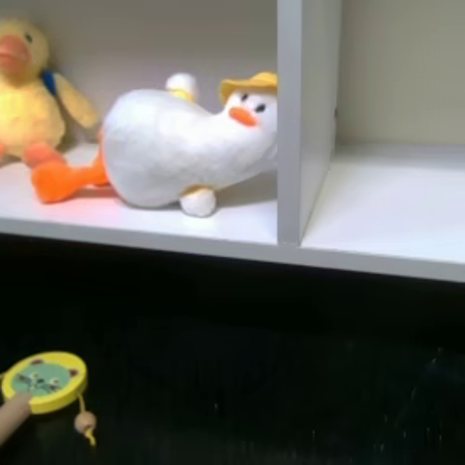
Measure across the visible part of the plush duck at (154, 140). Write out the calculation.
Real span ≈ 7.5 cm
Opposite edges: (154, 90), (154, 207)
Span in the image = 207 - 90 = 117 px
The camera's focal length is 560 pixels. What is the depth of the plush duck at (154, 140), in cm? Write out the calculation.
Depth = focal length · real span / span in the image = 560 · 7.5 / 117 = 35.9 cm
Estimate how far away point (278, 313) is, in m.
0.41
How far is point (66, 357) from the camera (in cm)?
35.4
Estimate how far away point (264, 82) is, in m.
0.34
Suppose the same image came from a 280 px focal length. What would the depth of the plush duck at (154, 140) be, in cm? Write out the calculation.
Depth = focal length · real span / span in the image = 280 · 7.5 / 117 = 17.9 cm
